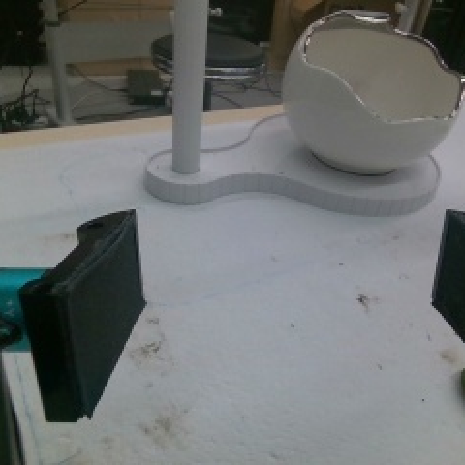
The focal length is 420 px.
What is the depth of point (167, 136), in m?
0.385
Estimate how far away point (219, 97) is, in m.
2.360
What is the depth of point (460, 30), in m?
1.242
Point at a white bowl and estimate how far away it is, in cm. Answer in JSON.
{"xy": [372, 92], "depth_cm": 37.0}
